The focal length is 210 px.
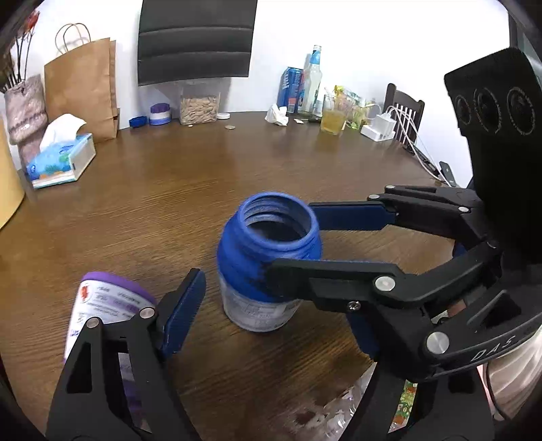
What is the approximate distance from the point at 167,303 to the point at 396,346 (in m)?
0.091

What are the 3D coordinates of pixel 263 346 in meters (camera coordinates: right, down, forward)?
(-0.004, 0.101, 0.140)

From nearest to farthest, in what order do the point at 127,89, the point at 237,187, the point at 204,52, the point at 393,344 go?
1. the point at 393,344
2. the point at 237,187
3. the point at 204,52
4. the point at 127,89

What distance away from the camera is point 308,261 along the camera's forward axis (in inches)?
3.15

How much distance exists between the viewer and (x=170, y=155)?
1.098ft

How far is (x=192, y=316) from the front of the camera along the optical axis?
91 mm

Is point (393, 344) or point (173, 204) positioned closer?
point (393, 344)

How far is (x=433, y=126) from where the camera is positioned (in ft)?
3.519

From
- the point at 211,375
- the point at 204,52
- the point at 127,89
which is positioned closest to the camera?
the point at 211,375

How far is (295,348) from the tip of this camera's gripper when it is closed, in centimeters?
7.5

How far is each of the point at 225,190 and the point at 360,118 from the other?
24.28 inches

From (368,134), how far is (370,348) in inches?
28.06

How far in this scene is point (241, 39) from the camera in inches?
13.13

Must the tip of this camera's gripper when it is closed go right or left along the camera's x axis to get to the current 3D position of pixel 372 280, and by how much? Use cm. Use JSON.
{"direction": "right", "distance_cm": 3.7}

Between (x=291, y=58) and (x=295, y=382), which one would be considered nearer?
(x=295, y=382)

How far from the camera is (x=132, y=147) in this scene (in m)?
0.350

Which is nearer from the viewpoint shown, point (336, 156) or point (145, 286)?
point (145, 286)

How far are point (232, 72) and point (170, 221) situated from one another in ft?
1.195

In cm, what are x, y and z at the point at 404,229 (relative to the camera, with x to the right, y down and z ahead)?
(21.1, 2.0, 27.7)

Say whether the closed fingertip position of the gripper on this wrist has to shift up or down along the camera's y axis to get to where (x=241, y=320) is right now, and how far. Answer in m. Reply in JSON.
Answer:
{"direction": "down", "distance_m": 0.037}

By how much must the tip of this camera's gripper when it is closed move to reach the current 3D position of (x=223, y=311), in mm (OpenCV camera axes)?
(-38, 44, 28)

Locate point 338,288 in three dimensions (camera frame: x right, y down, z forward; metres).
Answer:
(0.025, 0.026, 0.069)

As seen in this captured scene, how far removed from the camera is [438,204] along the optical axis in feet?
0.311

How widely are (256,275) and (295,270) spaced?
0.084 ft

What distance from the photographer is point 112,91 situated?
332 millimetres

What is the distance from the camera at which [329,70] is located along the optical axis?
612 mm

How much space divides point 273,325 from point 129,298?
99 mm
